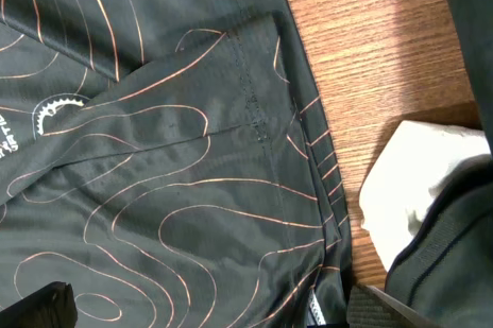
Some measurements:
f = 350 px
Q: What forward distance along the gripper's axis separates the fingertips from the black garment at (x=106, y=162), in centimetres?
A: Around 8.9 cm to go.
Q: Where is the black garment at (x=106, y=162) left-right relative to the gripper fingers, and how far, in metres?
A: From here, 0.053 m to the left.
